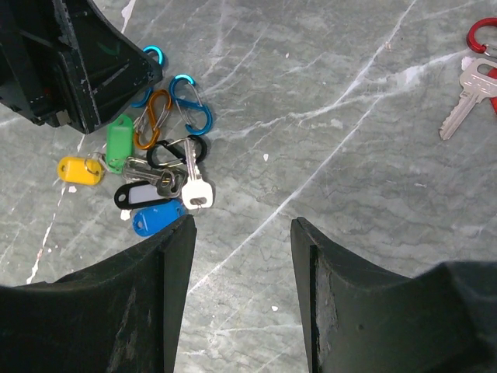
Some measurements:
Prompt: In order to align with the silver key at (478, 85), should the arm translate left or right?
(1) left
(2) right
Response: 2

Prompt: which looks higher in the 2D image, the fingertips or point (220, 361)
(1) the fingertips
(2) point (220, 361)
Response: 1

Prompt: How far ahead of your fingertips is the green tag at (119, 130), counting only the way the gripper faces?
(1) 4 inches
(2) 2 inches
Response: 1

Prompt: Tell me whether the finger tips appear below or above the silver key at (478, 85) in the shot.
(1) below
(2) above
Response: 1

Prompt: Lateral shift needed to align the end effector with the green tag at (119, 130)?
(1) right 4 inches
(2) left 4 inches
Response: 2

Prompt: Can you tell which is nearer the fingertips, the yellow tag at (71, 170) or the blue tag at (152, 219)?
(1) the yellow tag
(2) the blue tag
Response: 2

